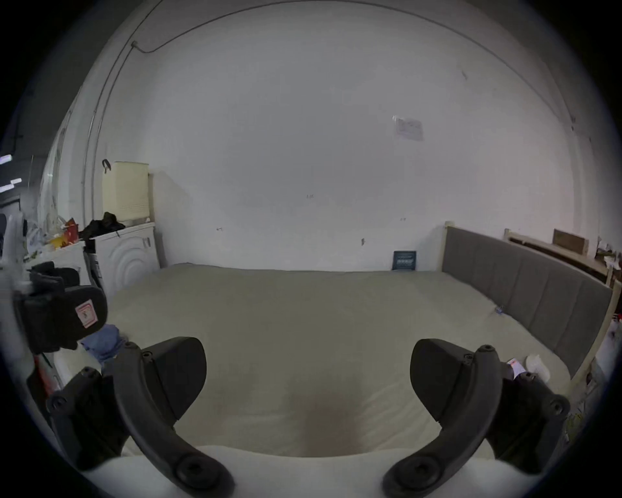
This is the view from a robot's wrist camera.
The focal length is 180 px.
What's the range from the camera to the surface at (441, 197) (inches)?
40.6

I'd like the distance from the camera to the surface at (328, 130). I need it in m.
0.998

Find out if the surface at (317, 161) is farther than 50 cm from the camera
Yep.

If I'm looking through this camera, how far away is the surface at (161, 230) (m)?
1.219

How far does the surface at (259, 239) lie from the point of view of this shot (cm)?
118.1

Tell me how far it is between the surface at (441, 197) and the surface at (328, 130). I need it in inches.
34.6

